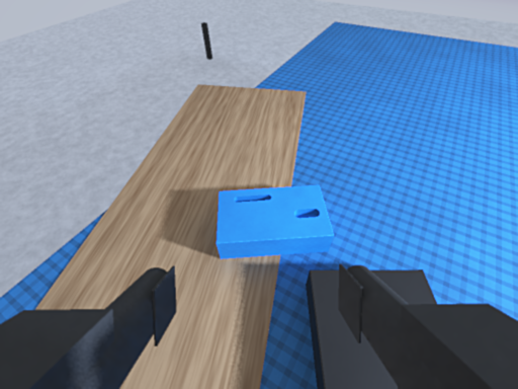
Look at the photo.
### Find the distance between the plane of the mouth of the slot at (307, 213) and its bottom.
~0.9 cm

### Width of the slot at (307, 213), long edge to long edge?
~1.1 cm

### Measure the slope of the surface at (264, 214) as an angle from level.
~0°

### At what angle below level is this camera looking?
~49°

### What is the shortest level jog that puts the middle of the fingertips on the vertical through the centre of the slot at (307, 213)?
~11.7 cm

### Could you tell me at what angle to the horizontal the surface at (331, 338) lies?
~0°

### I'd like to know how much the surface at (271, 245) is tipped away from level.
~90°

